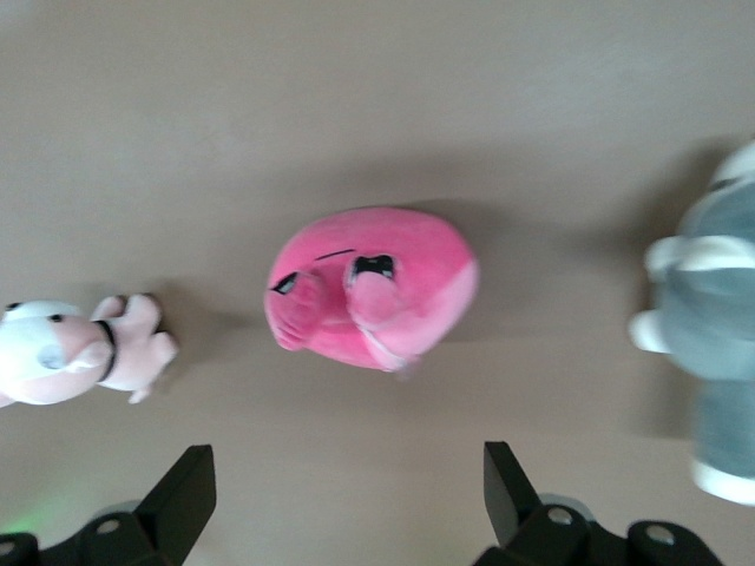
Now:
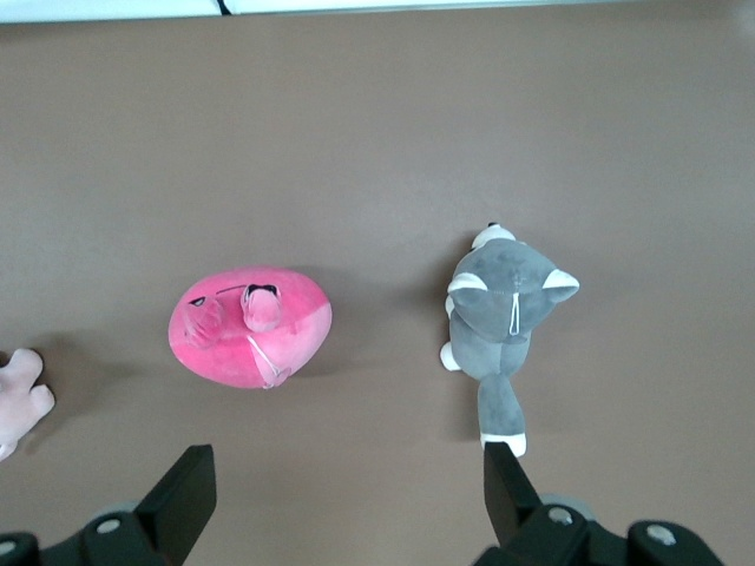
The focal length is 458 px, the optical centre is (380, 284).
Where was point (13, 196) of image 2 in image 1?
[100, 123]
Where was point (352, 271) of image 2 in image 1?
[507, 206]
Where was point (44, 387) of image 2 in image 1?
[163, 335]
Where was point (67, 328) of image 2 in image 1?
[176, 273]
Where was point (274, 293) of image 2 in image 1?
[389, 272]
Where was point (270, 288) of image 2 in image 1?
[384, 263]
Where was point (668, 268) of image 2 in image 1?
out of view
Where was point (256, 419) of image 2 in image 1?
[382, 384]
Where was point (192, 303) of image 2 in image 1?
[279, 288]
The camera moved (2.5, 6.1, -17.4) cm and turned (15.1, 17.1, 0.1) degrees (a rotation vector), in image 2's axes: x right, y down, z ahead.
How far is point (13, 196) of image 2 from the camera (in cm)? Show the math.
Same point in image 1: (100, 123)
Lens distortion: small
With the camera's turn undone = (100, 123) rotated by (-15.1, -17.1, -0.1) degrees = (-108, 226)
Shift in x = -108 − 13 = -121 px
Pixels from centre = -108 − 380 = -488 px
Depth = (focal length × move right − pixels from centre × move ahead) ÷ shift = (458 × 2.5 − (-488) × (-17.4)) ÷ (-121) = (1145 − 8491.2) ÷ (-121) = -7346.2 ÷ (-121) = 60.7 cm
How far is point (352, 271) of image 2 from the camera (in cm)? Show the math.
Same point in image 1: (507, 206)
Lens distortion: small
With the camera's turn undone = (507, 206) rotated by (-15.1, -17.1, -0.1) degrees = (366, 329)
Shift in y = 329 − 271 = 58 px
Pixels from centre = 329 − 284 = 45 px
Depth = (focal length × move down − pixels from centre × move ahead) ÷ shift = (458 × 6.1 − 45 × (-17.4)) ÷ 58 = (2793.8 − (-783)) ÷ 58 = 3576.8 ÷ 58 = 61.7 cm
